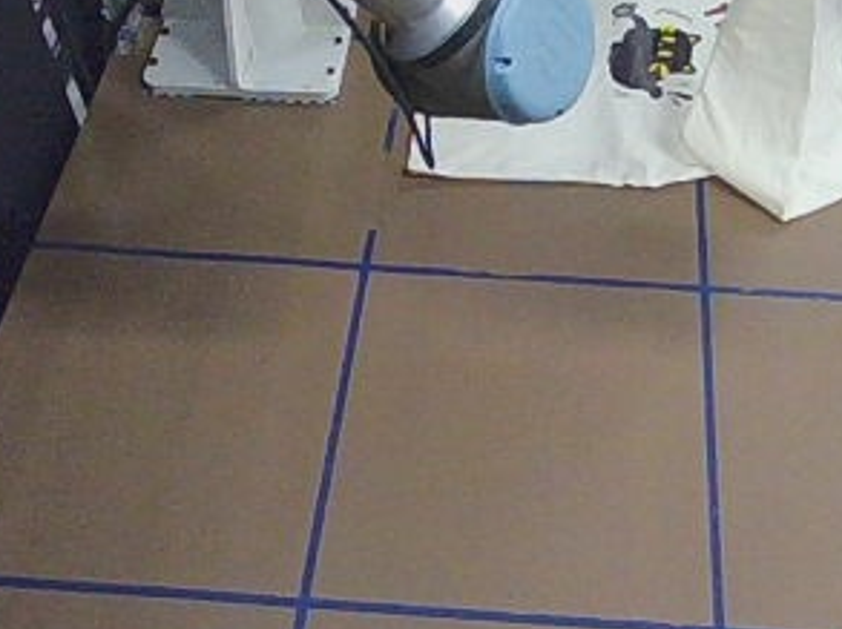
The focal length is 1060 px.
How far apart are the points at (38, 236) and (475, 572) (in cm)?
68.0
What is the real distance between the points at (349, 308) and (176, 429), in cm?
23.2
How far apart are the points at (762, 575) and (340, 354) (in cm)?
50.5
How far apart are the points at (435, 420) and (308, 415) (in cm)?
13.6
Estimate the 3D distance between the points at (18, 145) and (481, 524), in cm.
75.8
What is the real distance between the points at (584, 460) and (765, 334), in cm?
26.3
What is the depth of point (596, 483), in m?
1.09
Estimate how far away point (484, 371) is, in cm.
116.9
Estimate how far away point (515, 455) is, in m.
1.11
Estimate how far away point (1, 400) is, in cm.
114.8
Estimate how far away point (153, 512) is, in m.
1.07
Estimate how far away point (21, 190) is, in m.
1.33
